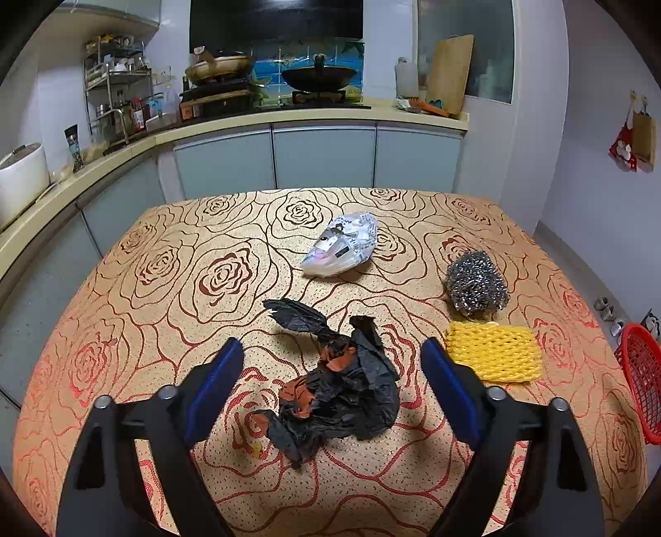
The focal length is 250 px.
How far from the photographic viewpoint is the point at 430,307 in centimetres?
20.7

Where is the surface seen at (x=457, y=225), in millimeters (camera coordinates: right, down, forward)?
(177, -68, 320)

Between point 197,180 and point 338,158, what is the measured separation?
1.714 ft

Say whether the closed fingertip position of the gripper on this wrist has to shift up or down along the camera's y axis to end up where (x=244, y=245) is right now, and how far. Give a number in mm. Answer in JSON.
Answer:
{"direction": "up", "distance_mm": 68}

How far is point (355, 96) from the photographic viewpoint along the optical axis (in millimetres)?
1120

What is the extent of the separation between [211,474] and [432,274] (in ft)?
0.814

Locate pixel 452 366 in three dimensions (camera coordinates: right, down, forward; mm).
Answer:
(48, 36, 88)

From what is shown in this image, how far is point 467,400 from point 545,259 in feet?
1.075

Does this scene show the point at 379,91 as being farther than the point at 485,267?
Yes

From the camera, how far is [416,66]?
985 millimetres

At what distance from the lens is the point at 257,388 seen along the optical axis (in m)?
0.152

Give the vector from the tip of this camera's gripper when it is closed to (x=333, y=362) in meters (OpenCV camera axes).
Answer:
(0.001, 0.000, -0.035)

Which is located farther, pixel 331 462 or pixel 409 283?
pixel 409 283

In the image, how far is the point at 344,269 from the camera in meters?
0.213

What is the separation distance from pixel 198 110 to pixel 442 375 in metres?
1.401

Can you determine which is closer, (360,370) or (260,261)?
(360,370)

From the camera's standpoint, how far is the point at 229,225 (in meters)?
0.316

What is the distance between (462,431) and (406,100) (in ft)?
4.829

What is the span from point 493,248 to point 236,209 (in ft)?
1.188

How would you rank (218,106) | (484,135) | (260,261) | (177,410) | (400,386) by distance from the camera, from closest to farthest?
(177,410)
(400,386)
(260,261)
(484,135)
(218,106)

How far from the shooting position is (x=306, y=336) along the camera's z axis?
0.187 metres

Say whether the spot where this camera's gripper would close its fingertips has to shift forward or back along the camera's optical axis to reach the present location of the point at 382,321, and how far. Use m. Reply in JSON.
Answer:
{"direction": "forward", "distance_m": 0.068}

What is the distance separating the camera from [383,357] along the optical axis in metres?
0.099

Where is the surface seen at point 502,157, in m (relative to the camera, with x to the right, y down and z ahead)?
(0.589, -0.401, 0.659)

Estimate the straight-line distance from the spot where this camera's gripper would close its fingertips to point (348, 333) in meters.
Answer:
0.062

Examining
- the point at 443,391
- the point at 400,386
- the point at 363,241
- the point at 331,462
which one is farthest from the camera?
the point at 363,241

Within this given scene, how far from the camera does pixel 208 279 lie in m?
0.235
